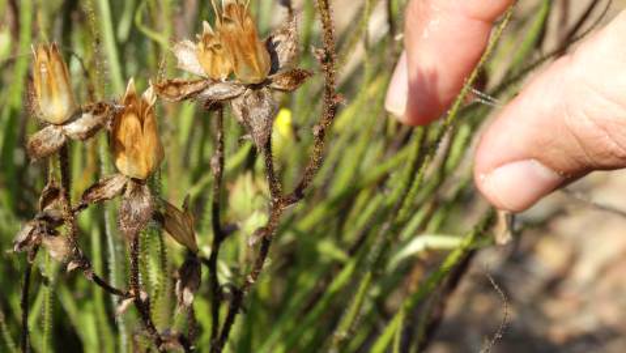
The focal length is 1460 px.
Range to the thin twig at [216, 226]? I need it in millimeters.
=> The camera is 264 millimeters from the thin twig at [216, 226].
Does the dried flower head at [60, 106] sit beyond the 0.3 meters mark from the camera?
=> no
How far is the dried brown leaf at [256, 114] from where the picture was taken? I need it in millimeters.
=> The dried brown leaf at [256, 114] sits about 220 millimeters away.
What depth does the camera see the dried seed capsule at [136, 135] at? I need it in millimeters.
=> Maybe 218 millimeters.
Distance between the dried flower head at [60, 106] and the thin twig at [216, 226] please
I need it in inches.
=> I get 2.2 inches.
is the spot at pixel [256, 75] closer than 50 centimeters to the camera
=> yes
